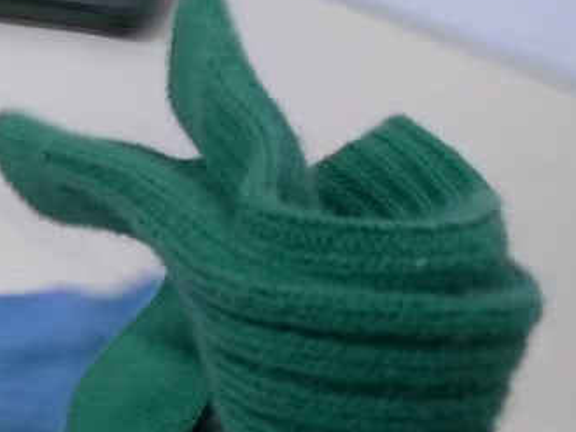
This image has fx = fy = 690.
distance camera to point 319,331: 2.1 inches
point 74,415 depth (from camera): 4.2 inches
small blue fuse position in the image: No small blue fuse in view
